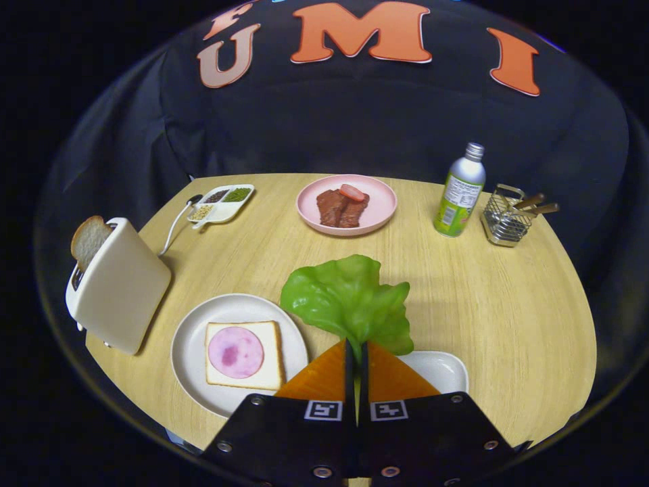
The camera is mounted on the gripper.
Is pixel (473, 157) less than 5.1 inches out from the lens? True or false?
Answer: false
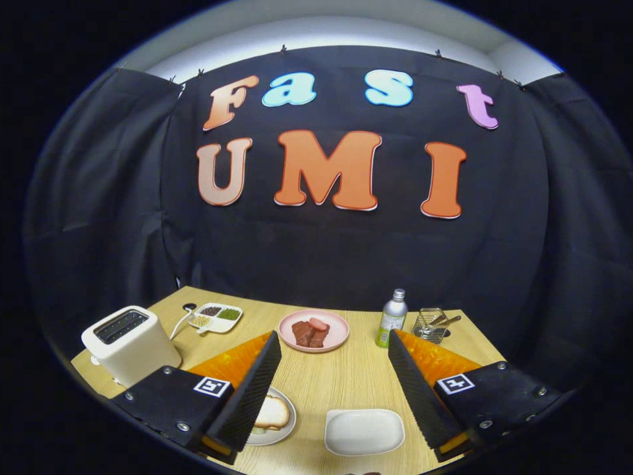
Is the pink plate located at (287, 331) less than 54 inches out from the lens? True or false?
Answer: true
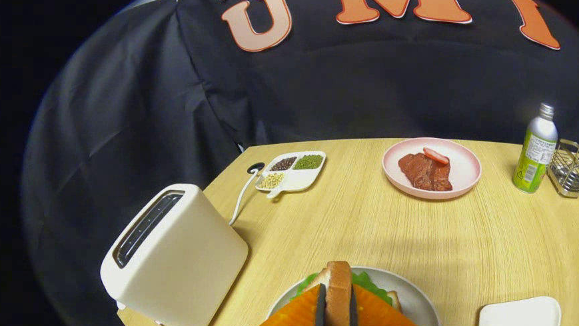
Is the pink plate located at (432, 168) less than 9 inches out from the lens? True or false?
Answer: false
